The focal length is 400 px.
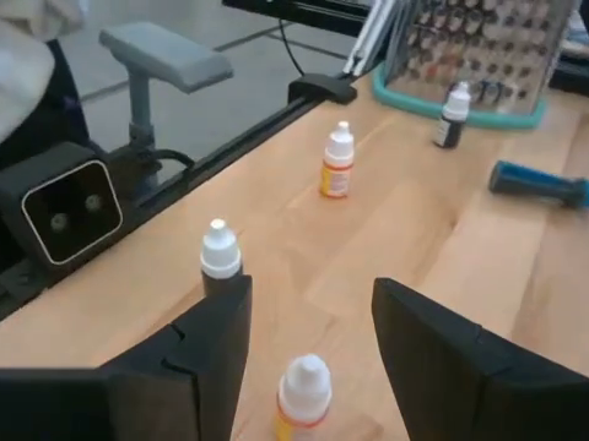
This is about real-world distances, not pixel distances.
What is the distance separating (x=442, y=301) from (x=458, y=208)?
0.081m

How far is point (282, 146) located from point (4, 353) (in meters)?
0.211

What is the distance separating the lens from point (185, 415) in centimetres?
5.5

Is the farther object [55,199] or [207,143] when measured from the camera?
[207,143]

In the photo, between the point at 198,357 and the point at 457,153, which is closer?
the point at 198,357

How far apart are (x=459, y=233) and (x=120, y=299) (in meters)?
0.192

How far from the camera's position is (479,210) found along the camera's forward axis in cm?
25.8

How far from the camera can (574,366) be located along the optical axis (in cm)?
17.9

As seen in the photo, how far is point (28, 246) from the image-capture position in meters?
0.178

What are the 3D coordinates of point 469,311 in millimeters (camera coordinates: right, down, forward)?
(86, 45, 198)

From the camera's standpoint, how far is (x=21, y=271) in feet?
0.632

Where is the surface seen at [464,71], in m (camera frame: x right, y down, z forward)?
(0.142, -0.125, 0.337)

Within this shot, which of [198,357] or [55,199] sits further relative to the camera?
[55,199]

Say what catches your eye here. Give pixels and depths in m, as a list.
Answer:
- orange dropper bottle (304, 395): 0.122 m
- dark bottle (219, 256): 0.167 m

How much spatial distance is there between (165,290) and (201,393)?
5.63 inches

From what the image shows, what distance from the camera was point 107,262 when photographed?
206 millimetres

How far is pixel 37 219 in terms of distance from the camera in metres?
0.172

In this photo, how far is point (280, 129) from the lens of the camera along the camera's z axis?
0.322 meters
